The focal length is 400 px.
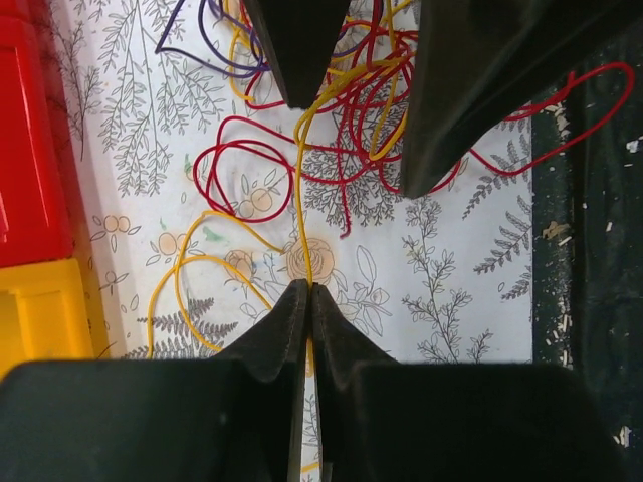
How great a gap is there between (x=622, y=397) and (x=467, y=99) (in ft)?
0.70

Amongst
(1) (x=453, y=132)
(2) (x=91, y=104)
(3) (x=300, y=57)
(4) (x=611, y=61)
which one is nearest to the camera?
(1) (x=453, y=132)

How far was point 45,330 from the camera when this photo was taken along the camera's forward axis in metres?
0.19

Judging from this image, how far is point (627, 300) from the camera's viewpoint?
199 millimetres

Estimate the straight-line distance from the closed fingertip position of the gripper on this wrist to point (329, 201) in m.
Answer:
0.07

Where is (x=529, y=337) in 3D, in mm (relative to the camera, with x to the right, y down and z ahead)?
(112, 48, 202)

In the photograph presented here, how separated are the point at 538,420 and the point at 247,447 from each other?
0.03 meters

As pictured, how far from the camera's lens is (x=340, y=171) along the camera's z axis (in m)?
0.21

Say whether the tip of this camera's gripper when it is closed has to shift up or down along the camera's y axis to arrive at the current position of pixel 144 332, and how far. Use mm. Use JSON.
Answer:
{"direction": "down", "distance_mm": 34}

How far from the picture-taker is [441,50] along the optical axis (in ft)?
0.23

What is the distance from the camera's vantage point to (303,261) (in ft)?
0.71

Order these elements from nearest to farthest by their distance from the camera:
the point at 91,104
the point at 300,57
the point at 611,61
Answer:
the point at 300,57, the point at 611,61, the point at 91,104

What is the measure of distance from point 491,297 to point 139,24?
0.793ft

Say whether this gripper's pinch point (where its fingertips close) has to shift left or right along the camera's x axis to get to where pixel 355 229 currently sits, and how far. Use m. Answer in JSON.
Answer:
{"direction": "right", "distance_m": 0.023}

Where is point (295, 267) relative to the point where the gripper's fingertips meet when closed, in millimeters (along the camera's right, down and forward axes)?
(-8, -5, 67)

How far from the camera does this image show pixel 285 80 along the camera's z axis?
0.14 meters

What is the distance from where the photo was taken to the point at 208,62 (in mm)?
213

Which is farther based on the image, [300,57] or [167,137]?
[167,137]

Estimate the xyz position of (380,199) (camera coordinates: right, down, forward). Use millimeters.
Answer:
(35, -24, 207)

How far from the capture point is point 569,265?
208mm

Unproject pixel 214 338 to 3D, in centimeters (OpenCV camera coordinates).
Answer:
(-5.7, 5.4, 22.6)

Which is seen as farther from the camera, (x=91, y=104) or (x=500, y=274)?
(x=91, y=104)

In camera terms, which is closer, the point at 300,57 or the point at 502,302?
the point at 300,57

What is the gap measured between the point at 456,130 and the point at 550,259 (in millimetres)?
157

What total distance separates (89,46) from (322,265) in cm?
18.1

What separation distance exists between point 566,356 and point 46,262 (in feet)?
0.91

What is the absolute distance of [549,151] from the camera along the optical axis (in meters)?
0.20
